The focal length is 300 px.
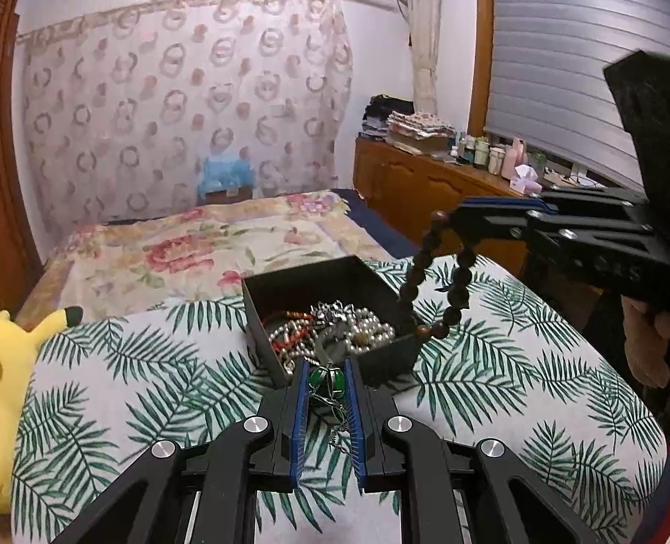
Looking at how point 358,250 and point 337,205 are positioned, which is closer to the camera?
point 358,250

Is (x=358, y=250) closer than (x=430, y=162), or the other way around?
(x=358, y=250)

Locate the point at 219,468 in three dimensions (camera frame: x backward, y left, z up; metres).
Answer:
(-0.057, 0.027, -0.046)

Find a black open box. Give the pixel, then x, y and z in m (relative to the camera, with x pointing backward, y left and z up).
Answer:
(387,350), at (-0.228, -0.041, -0.061)

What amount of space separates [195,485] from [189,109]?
6.786ft

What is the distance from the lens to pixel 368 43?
5.882 ft

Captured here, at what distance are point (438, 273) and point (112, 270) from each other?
103.8 cm

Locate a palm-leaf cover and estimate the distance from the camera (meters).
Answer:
[500, 380], 0.264 meters

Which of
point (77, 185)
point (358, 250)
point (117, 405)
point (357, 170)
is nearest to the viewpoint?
point (117, 405)

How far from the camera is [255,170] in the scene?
6.487 feet

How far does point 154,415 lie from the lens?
0.202 metres

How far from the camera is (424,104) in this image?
1843 millimetres

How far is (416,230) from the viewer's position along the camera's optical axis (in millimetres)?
1814

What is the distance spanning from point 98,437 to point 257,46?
2.138 meters

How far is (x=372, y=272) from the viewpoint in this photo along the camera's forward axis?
0.308 meters

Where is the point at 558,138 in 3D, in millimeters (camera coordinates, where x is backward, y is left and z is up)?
(-1222, -1239, 767)

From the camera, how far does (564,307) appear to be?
123.4 centimetres

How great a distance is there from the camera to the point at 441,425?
0.728 ft

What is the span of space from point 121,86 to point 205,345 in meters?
1.967
